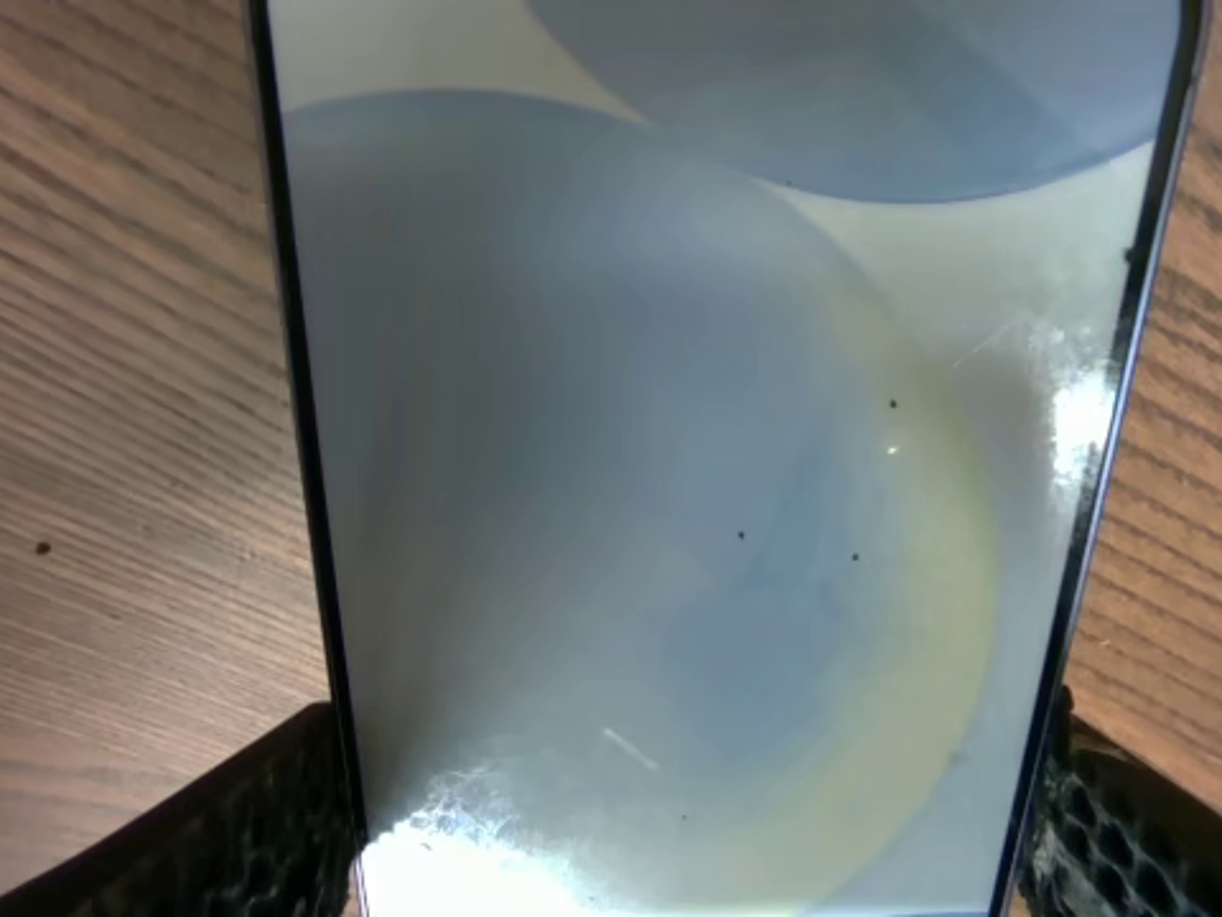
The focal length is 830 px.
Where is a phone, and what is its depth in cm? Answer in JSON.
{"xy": [716, 245], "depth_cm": 7.0}
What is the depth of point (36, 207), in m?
0.13
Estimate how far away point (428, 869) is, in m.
0.09
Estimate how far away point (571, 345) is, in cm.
7.2
